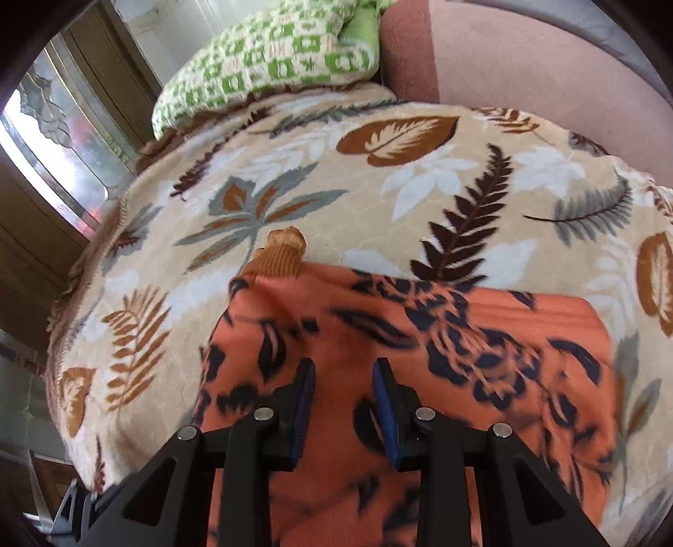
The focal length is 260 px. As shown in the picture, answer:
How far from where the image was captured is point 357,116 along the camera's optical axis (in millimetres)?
289

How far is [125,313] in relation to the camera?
0.219 meters

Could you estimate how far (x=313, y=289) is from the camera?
0.443 ft

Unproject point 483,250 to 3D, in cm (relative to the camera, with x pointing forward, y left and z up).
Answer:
(17.0, -10.6, 3.4)

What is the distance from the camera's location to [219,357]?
11.7 centimetres

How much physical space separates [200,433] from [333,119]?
0.365 meters

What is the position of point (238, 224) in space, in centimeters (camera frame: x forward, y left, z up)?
(23.4, 10.2, 7.2)

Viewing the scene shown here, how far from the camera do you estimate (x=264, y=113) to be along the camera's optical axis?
313 mm

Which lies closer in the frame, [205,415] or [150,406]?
[205,415]

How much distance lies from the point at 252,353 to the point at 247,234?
0.144m

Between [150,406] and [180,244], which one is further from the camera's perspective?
[180,244]

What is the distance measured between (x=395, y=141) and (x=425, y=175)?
0.236 feet

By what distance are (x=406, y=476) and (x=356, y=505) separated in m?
0.024

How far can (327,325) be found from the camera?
0.128 metres

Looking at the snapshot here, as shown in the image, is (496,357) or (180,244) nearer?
(496,357)

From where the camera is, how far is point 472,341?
4.71 inches

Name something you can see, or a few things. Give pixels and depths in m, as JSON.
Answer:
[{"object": "mustard ribbed cuff", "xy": [282, 257], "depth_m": 0.143}, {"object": "orange cloth", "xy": [421, 337], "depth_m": 0.125}]

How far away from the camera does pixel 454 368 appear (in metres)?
0.114
